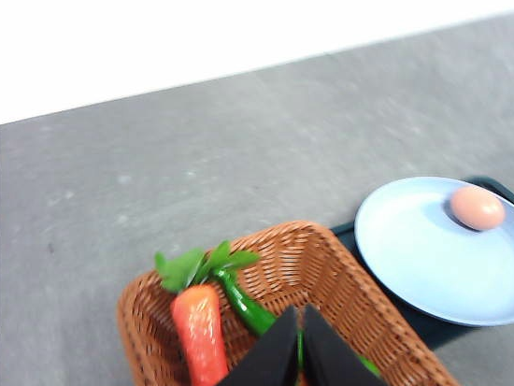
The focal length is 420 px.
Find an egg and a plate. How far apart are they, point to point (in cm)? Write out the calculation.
Egg: pixel (477, 208), depth: about 47.9 cm
Plate: pixel (463, 275), depth: about 44.6 cm
Gap across the image: about 7.5 cm
Depth gap = 47.9 - 44.6 = 3.3 cm
Straight-line distance = sqrt(gap across the image^2 + depth gap^2) = sqrt(7.5^2 + 3.3^2) = 8.2 cm
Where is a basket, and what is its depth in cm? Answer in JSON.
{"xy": [305, 265], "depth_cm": 41.6}
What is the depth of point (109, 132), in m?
0.622
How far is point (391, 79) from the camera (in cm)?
76.0
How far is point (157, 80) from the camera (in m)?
0.698
